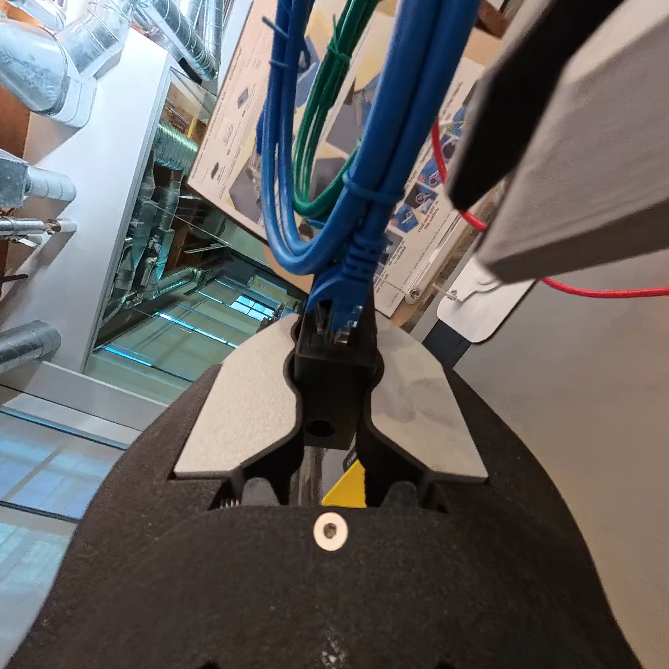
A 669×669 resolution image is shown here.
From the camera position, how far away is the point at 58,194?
7.029 feet

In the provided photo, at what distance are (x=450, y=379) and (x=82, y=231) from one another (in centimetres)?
329.3

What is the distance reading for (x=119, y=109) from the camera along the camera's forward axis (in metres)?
2.11

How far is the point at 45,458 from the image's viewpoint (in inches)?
96.23

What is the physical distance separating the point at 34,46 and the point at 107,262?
4.523 feet

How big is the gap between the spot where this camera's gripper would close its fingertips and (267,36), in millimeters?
482

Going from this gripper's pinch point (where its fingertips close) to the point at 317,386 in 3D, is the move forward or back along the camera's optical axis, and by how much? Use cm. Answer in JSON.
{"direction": "back", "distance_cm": 5.6}

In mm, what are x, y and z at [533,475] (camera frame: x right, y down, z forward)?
(45, 32, 63)

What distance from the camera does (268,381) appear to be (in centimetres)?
8.7

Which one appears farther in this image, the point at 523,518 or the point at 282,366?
the point at 282,366

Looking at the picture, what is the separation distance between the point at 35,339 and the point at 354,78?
3450 mm

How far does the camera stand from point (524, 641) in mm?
39

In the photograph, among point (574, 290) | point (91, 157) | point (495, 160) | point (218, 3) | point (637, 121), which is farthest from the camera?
point (218, 3)

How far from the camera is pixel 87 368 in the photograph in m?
3.01

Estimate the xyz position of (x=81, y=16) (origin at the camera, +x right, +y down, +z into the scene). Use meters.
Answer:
(-1.587, -1.988, 1.757)

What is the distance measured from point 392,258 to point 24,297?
11.870 ft

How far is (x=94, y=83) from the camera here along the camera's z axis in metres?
2.02

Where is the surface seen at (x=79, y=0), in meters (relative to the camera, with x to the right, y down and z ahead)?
(-1.624, -2.126, 1.788)

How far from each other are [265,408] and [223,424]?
11 mm

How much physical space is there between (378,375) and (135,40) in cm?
314.8

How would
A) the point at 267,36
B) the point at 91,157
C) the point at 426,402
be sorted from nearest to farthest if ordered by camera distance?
the point at 426,402
the point at 267,36
the point at 91,157

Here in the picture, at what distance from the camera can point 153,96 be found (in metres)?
2.10

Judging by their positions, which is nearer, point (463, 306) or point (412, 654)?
point (412, 654)

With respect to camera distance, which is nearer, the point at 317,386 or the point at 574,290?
the point at 317,386

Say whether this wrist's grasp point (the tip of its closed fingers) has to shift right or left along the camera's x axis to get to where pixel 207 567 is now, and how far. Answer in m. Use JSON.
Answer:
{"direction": "left", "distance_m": 0.019}

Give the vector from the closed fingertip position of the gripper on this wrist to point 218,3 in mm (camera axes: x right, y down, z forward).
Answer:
(-1049, -2999, 2407)

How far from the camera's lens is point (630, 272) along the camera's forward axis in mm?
275
